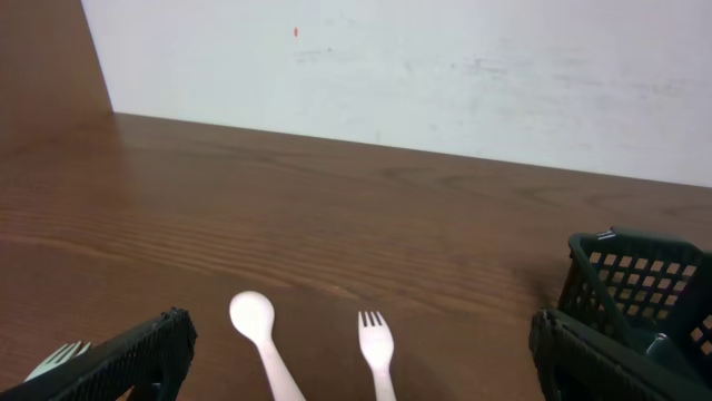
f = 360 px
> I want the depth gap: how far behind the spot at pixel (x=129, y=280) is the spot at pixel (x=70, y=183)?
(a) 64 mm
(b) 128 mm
b
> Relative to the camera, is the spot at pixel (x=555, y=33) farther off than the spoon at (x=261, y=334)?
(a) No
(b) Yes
b
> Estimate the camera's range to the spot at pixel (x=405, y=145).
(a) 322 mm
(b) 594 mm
b
